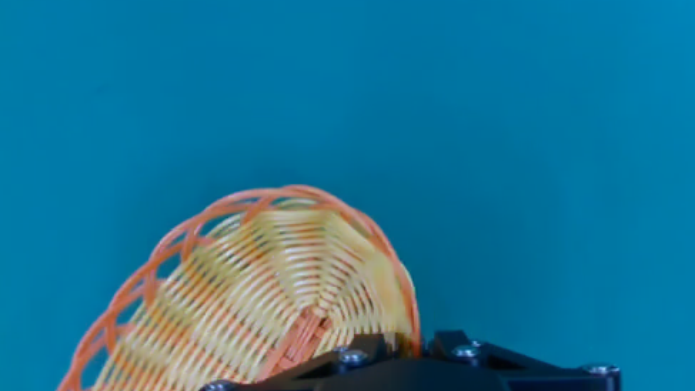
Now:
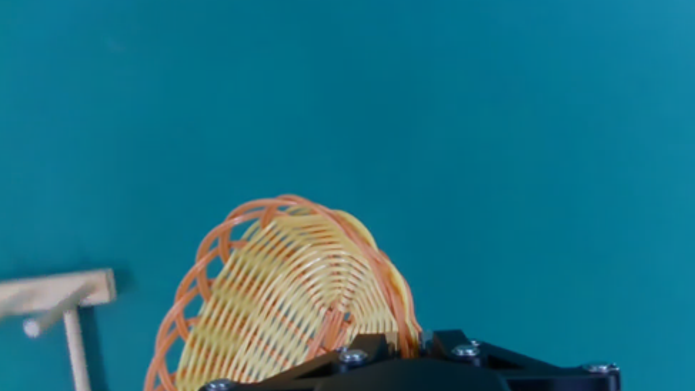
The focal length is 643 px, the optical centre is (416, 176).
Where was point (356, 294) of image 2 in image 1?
moved
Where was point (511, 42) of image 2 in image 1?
[462, 48]
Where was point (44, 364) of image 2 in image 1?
out of view
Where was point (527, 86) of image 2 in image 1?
[495, 108]
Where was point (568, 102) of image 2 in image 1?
[562, 122]
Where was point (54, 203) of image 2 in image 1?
out of view
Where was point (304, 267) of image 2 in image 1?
moved
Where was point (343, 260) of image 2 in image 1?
moved
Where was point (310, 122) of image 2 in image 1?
[186, 202]
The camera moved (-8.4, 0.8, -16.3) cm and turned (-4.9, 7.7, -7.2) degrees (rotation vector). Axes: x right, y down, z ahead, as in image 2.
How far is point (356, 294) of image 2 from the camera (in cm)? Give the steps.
In image 1: it moved, so can't triangulate
Depth by eye: about 22.7 cm
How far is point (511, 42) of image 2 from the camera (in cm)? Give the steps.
In image 1: (462, 48)
Lens distortion: small
Corrected for the turn = (462, 48) rotated by (4.9, -7.7, 7.2) degrees = (395, -8)
Parallax in x = 395 - 511 = -116 px
Pixels from centre = 395 - 416 = -21 px
Depth = (focal length * move right - pixels from centre * move ahead) / parallax = (643 * (-8.4) - (-21) * (-16.3)) / (-116) = (-5401.2 - 342.3) / (-116) = -5743.5 / (-116) = 49.5 cm
